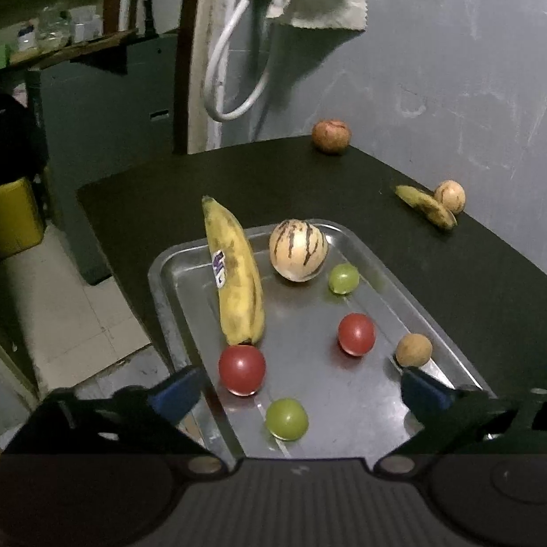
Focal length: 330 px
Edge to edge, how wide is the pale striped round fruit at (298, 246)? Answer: ~4.8 cm.
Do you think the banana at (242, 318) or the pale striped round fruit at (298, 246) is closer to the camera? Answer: The banana.
